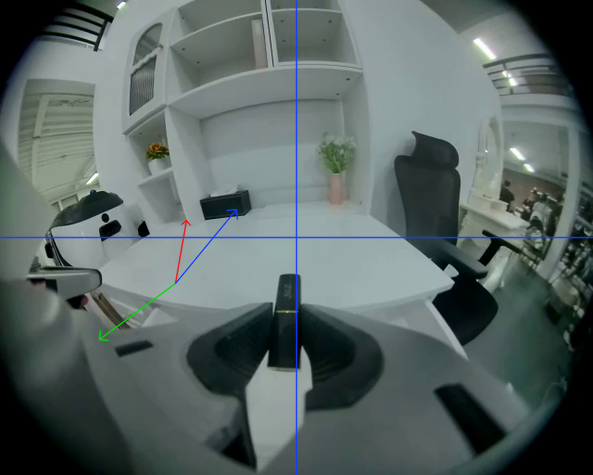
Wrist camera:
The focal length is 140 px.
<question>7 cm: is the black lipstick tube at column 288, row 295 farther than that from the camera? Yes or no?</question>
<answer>yes</answer>
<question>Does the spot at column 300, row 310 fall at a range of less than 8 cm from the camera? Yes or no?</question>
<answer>no</answer>
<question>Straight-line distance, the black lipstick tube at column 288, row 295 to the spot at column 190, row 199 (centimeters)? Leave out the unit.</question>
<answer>60.8</answer>
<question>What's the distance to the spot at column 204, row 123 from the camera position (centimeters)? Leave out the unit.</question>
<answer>51.7</answer>
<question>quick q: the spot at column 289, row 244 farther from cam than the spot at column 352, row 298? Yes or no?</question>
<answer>yes</answer>
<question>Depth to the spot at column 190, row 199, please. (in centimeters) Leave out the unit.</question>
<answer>50.3</answer>
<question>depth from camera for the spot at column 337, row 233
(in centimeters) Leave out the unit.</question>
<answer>35.6</answer>
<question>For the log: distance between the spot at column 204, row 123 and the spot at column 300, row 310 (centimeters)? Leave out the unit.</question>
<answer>86.8</answer>
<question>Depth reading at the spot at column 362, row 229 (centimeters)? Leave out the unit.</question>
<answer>37.2</answer>
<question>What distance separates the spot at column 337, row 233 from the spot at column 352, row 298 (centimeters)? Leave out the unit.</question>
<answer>20.7</answer>
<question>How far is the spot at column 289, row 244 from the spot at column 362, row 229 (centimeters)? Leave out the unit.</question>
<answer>21.6</answer>
